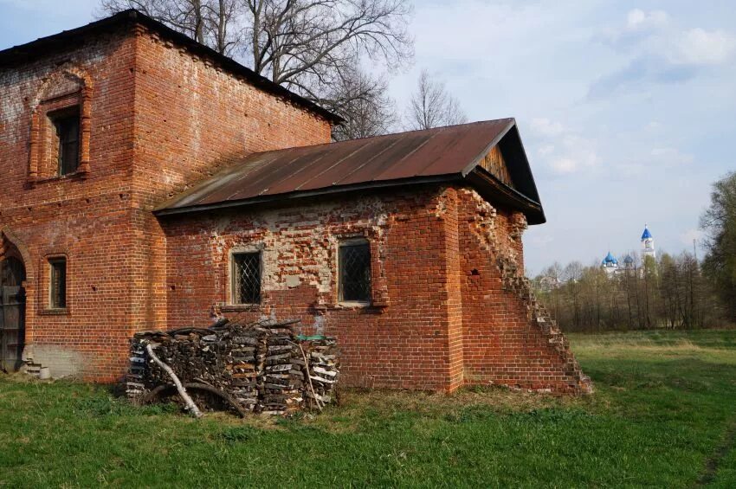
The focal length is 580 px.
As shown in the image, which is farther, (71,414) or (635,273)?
(635,273)

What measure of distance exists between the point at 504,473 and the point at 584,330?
3586cm

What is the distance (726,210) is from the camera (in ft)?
118

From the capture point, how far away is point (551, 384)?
339 inches

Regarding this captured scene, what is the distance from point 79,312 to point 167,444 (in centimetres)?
628

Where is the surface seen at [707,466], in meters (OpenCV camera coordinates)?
(3.25, 2.13, 5.51)

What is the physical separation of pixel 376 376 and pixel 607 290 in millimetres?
38447

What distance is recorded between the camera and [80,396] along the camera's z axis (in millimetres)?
9391

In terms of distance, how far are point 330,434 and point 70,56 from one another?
32.9 feet

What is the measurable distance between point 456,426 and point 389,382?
2.40 meters

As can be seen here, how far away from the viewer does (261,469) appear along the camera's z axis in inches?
208

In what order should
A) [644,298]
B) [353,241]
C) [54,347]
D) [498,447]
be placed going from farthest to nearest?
[644,298] > [54,347] > [353,241] > [498,447]

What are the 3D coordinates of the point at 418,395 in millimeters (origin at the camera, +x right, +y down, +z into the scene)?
(740, 2215, 8414)

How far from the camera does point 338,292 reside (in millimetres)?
9641

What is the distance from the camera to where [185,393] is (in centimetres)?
779

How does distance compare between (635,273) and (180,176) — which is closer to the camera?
(180,176)

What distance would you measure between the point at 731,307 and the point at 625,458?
1449 inches

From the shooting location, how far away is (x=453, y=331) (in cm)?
887

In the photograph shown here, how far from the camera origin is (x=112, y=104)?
11461 millimetres

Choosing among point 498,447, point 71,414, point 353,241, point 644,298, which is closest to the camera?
point 498,447

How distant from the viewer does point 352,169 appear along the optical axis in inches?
398

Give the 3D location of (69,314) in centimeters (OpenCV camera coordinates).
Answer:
(-592, 139, 1142)
